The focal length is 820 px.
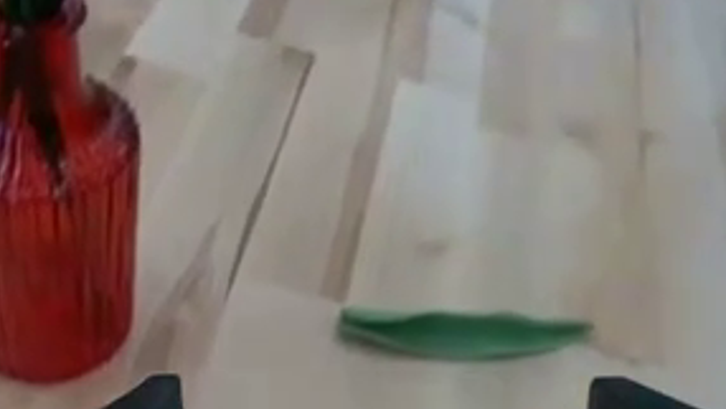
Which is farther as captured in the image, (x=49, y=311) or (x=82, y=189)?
(x=49, y=311)

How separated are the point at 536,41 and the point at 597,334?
0.687 ft

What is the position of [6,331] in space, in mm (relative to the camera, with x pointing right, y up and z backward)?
(-110, -39, -246)

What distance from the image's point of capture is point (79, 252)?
0.764 ft

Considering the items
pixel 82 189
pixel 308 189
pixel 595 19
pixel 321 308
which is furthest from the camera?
pixel 595 19

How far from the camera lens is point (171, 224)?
1.068ft

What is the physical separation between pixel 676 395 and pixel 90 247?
9.08 inches

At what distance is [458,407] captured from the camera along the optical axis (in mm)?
296

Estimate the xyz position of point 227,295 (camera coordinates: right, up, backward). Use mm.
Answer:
(-52, -35, -307)

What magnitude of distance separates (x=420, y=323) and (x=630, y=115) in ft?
0.686

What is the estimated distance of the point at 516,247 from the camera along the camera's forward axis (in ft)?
1.191

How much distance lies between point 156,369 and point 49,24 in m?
0.127

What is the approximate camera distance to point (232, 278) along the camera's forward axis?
314mm

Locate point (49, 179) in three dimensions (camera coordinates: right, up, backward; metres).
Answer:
(-0.084, 0.007, -0.215)

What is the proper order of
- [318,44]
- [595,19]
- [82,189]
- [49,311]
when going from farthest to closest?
[595,19]
[318,44]
[49,311]
[82,189]

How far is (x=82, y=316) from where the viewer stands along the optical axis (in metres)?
0.250

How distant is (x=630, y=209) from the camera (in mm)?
401

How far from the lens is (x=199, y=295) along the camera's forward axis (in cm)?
30.4

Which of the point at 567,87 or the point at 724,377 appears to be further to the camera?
the point at 567,87

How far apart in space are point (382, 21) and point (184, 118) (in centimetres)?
14.5

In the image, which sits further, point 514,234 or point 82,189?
point 514,234

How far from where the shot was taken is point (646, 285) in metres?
0.365

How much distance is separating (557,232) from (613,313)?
0.152 feet
